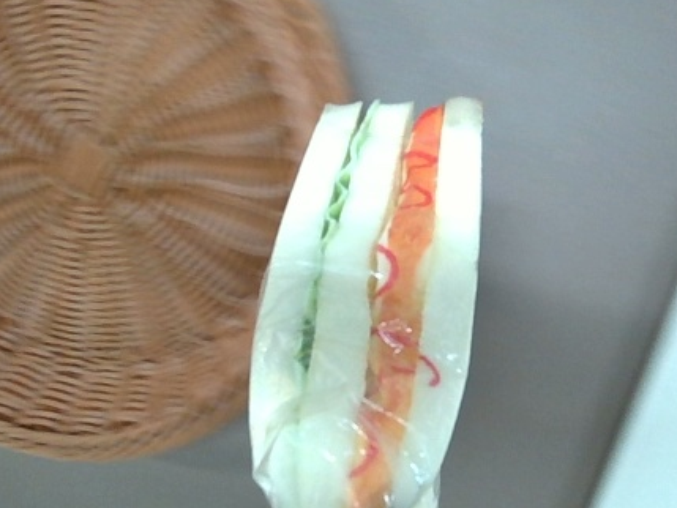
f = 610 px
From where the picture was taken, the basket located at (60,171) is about 34.7 cm away.
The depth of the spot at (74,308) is 35.6 cm.
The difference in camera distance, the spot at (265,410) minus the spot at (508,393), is -20.2 cm.
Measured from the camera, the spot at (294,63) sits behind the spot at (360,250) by 13.3 cm.
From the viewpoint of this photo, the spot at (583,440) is 32.5 cm away.
